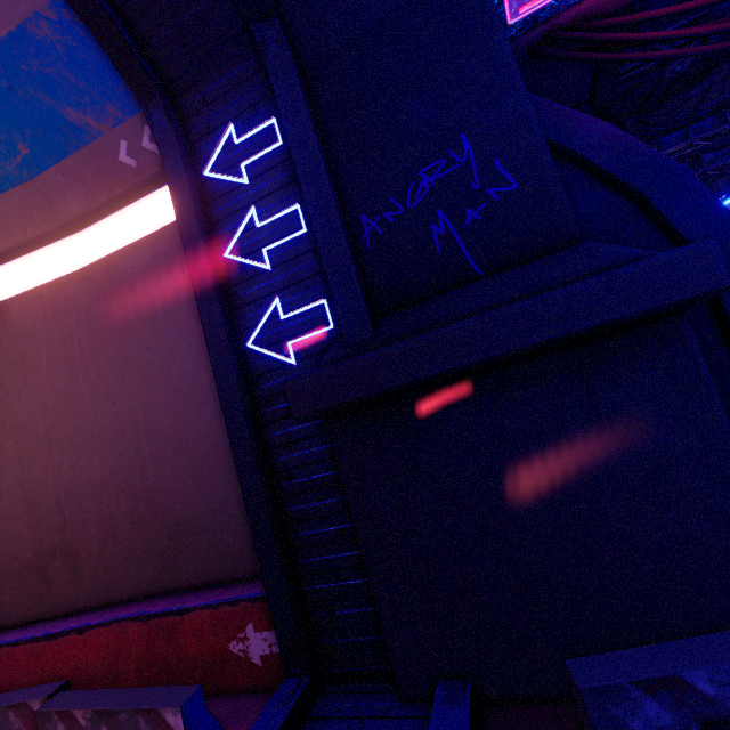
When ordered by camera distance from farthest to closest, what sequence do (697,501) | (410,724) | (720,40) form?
(720,40)
(410,724)
(697,501)

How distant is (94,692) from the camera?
15.5 feet

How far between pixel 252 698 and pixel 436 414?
4812 millimetres

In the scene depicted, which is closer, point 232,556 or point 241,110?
point 241,110

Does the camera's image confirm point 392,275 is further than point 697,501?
Yes

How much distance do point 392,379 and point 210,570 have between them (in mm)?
4894

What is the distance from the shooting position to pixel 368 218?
4926mm

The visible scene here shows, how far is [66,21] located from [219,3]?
94.8 inches

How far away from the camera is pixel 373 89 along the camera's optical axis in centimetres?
495

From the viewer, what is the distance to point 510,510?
3.88 meters

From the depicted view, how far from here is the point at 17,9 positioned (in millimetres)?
5285

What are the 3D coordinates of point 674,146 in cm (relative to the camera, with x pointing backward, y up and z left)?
(-1484, 888, -1259)

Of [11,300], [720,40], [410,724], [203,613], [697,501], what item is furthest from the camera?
[720,40]

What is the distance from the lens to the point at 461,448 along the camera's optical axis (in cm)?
405

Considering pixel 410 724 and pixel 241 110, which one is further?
pixel 241 110

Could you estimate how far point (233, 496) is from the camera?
6082 mm

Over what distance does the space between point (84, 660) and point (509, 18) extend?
1244 centimetres

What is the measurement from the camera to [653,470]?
3.48 meters

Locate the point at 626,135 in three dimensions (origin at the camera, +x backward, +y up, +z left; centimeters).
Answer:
(-598, 377, -429)

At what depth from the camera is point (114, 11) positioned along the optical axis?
5156mm

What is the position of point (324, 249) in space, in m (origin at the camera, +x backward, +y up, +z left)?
(-4.81, 1.53, 0.53)

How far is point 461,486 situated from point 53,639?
24.3 feet

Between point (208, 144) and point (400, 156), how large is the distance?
126 inches
